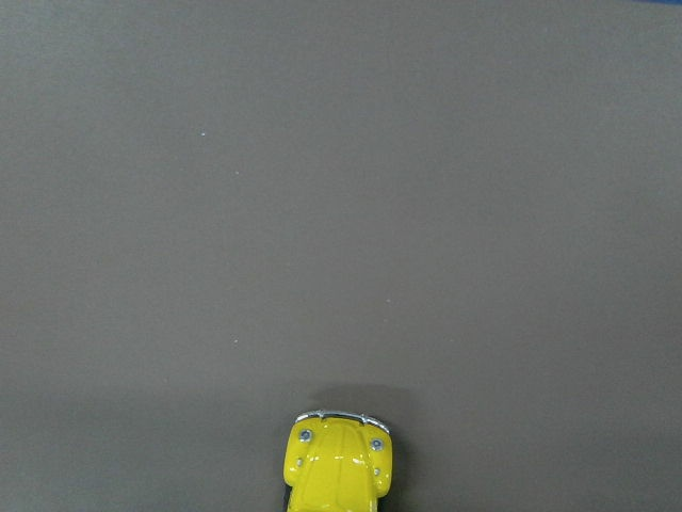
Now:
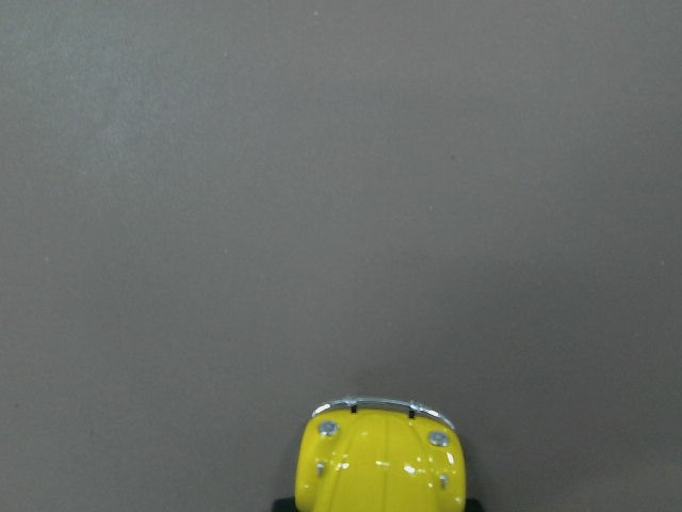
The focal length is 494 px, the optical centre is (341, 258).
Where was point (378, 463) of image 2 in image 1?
moved
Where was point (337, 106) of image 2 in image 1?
[260, 416]
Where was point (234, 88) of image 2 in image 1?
[178, 403]
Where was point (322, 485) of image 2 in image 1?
moved
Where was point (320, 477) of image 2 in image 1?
moved
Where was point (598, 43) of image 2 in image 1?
[470, 358]
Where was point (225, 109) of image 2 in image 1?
[173, 421]
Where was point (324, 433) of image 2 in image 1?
moved
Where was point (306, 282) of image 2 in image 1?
out of view
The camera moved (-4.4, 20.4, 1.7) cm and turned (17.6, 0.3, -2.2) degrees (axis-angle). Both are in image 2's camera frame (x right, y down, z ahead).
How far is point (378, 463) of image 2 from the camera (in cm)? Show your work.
In image 1: it moved, so can't triangulate
Estimated depth ≈ 13.3 cm
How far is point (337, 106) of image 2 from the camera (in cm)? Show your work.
In image 1: (260, 416)
Lens distortion: small
With the camera's turn undone = (260, 416) rotated by (-17.6, -0.3, 2.2) degrees = (233, 604)
Parallax in y = 604 - 106 = 498 px
Pixels from centre = 604 - 258 = 346 px
Depth = (focal length × move down - pixels from centre × move ahead) / parallax = (494 × 20.4 - 346 × 1.7) / 498 = (10077.6 - 588.2) / 498 = 9489.4 / 498 = 19.1 cm
